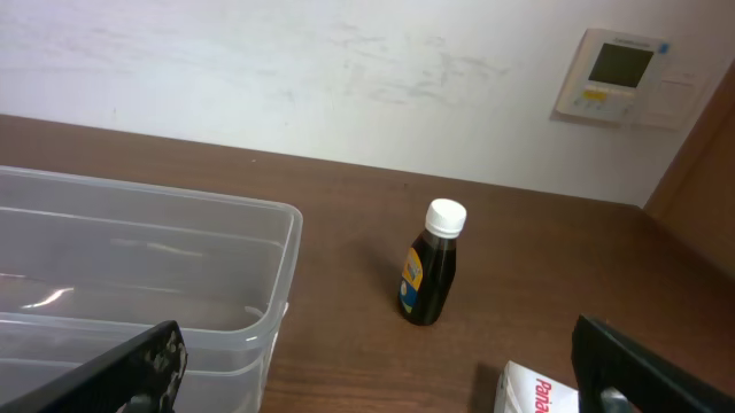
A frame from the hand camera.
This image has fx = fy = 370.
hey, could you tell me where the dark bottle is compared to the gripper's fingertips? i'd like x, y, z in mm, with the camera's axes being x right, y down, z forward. (55, 14, 213)
